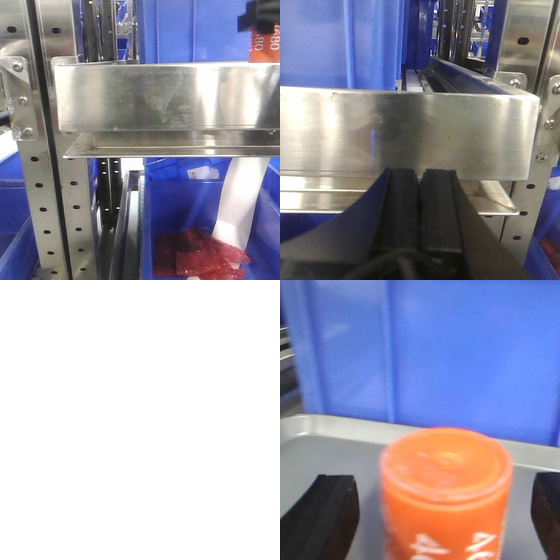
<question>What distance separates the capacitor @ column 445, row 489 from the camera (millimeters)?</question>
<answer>103 millimetres</answer>
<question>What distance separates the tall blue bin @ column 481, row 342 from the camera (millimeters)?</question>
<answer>237 millimetres</answer>
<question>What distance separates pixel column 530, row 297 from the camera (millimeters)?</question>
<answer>214 millimetres</answer>
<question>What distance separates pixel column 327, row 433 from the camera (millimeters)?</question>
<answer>299 millimetres</answer>
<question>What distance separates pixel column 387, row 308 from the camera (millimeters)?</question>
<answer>242 millimetres</answer>
